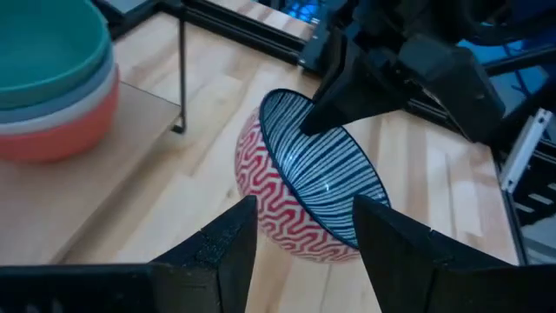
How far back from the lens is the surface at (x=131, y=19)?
51 cm
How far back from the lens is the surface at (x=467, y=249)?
6 cm
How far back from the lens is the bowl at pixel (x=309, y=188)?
23 cm
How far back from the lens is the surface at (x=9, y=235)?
24 cm
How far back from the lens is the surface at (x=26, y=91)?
20 cm
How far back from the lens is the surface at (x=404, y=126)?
55 cm
